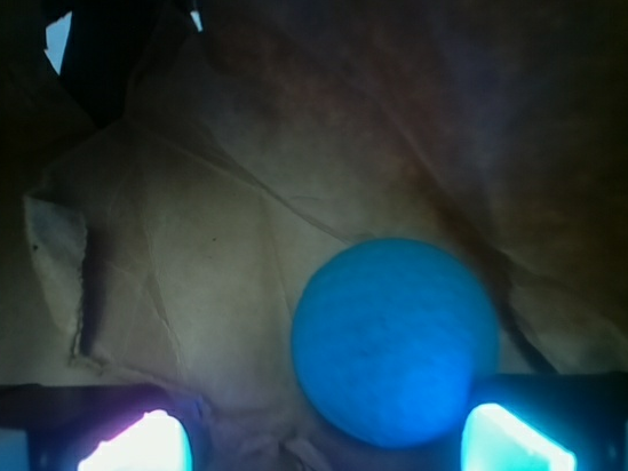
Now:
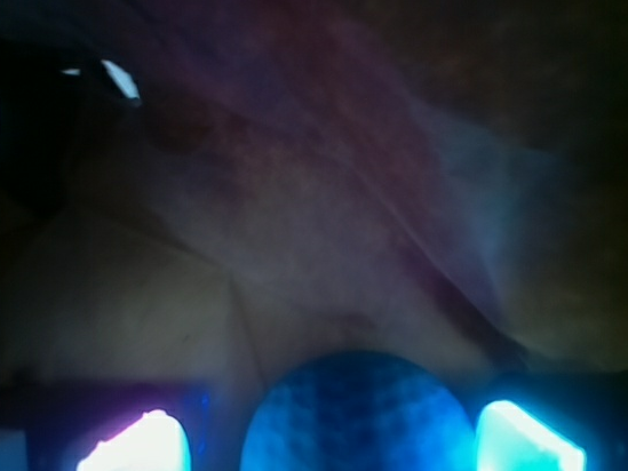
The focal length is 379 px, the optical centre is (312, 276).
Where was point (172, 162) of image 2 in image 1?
[224, 83]
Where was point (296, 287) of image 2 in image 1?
[317, 206]
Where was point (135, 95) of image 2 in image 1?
[199, 23]
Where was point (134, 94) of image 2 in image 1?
[199, 22]
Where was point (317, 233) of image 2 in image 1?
[340, 158]
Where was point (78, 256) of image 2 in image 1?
[131, 157]
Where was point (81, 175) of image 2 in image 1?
[143, 87]
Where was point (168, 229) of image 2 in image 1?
[212, 142]
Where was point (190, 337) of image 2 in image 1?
[223, 237]
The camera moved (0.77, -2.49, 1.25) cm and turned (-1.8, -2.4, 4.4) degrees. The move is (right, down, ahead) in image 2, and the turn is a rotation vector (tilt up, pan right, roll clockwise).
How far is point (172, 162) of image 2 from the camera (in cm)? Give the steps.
Match in image 1: (224, 83)
Lens distortion: small
Corrected for the turn = (224, 83) rotated by (1.8, 2.4, -4.4) degrees = (224, 77)
Shift in y = 77 - 162 = -85 px
Pixels from centre = 77 - 276 = -199 px
Depth = (focal length * move down - pixels from centre * move ahead) / shift = (379 * (-2.49) - (-199) * 1.25) / (-85) = (-943.71 - (-248.75)) / (-85) = -694.96 / (-85) = 8.2 cm
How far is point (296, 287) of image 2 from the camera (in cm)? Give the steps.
Match in image 1: (317, 206)
Lens distortion: small
Corrected for the turn = (317, 206) rotated by (1.8, 2.4, -4.4) degrees = (327, 193)
Shift in y = 193 - 287 = -94 px
Pixels from centre = 193 - 276 = -83 px
Depth = (focal length * move down - pixels from centre * move ahead) / shift = (379 * (-2.49) - (-83) * 1.25) / (-94) = (-943.71 - (-103.75)) / (-94) = -839.96 / (-94) = 8.9 cm
